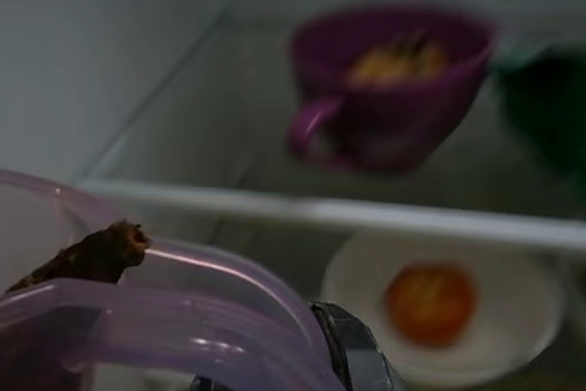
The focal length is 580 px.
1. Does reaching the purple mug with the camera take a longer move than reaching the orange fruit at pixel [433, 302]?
No.
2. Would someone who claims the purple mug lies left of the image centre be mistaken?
Yes.
